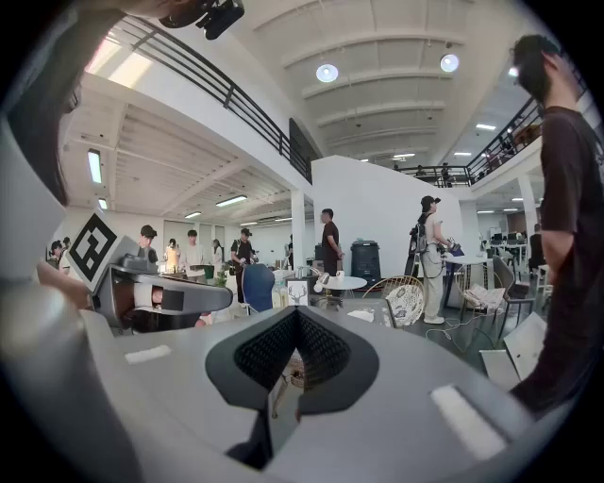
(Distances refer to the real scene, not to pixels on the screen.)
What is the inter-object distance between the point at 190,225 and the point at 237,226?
2.110 meters

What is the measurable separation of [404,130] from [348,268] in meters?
6.227

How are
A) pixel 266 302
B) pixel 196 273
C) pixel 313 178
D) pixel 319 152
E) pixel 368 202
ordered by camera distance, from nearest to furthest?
pixel 266 302, pixel 196 273, pixel 368 202, pixel 313 178, pixel 319 152

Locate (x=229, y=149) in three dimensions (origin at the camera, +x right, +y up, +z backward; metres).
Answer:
(-1.013, 1.268, -1.712)

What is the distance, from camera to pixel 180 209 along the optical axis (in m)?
4.316

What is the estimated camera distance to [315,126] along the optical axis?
4.864m

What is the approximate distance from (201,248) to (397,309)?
340.5cm

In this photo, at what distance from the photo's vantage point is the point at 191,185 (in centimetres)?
287.0

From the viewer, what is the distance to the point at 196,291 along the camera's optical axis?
0.104 meters

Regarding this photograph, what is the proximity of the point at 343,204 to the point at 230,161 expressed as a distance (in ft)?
9.255

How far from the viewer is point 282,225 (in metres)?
5.678

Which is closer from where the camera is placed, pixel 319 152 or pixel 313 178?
pixel 313 178

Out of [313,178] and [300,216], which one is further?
[313,178]

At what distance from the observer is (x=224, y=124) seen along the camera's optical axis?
4.737 ft

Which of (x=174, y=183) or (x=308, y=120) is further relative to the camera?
(x=308, y=120)

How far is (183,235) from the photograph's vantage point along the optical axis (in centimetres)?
499.7

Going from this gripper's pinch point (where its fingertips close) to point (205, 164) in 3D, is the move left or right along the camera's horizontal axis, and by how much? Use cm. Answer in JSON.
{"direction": "left", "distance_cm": 180.2}

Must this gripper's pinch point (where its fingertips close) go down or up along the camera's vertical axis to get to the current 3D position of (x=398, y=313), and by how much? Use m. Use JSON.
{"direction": "down", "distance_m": 0.514}

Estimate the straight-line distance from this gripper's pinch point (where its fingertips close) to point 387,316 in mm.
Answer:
773

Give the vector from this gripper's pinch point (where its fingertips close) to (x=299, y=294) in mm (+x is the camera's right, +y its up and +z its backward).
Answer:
(-1, -288, -721)

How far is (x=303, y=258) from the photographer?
3.180m

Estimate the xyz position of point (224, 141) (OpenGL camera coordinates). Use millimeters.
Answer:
(-1018, 1281, -1541)

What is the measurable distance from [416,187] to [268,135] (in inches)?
146.52

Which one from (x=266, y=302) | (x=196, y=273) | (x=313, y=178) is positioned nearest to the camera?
(x=266, y=302)

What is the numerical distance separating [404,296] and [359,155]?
285.28 inches

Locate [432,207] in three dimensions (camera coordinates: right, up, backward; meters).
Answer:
(1.789, 0.428, -1.507)

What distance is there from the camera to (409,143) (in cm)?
495.9
